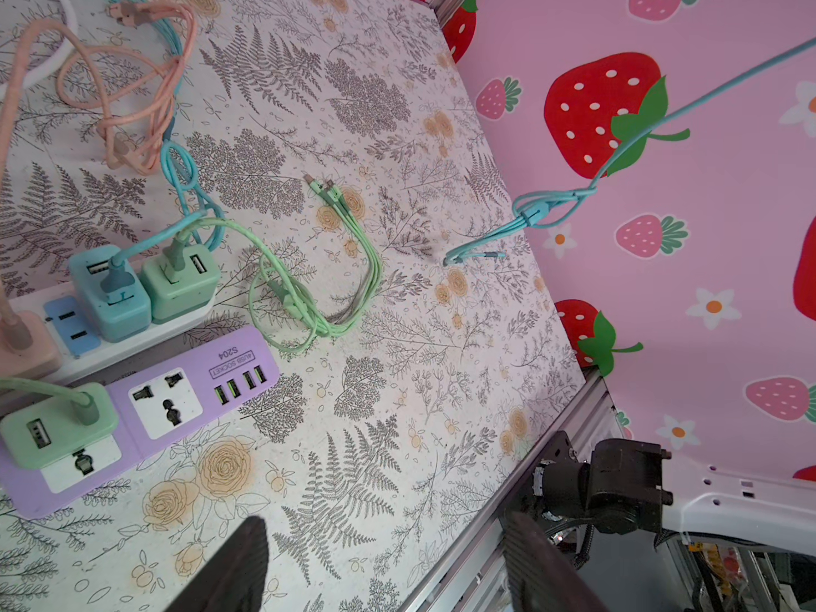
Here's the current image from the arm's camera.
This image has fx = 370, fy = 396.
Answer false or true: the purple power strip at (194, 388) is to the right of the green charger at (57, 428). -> true
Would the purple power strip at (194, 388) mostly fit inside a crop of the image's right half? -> no
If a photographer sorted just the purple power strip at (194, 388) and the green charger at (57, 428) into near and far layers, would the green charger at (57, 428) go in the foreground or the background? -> the foreground
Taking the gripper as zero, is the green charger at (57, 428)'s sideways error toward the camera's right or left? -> left
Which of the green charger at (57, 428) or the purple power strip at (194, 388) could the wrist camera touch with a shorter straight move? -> the green charger
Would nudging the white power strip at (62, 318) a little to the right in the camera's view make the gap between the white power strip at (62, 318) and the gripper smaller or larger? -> smaller
